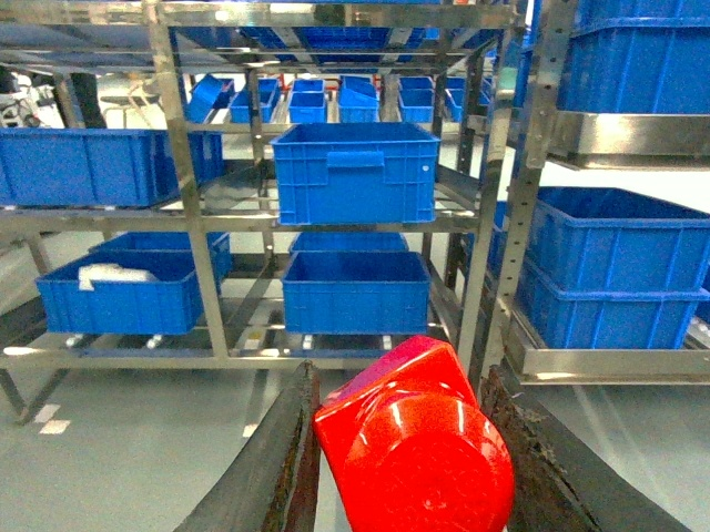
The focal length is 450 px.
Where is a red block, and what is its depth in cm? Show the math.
Position in the image: (419, 462)
Edges: (336, 480), (489, 422)
Apparent span = √((489 − 336)² + (480 − 422)²) = 164 px
Real span ≈ 2.8 cm
Depth = focal length × real span ÷ apparent span = 450 × 2.8 ÷ 164 = 7.7 cm
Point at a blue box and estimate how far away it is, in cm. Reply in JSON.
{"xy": [163, 307], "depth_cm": 126.4}
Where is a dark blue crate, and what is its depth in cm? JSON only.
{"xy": [572, 320], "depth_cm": 106.9}
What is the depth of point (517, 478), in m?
0.078
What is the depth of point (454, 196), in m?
1.313
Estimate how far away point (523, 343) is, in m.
1.113
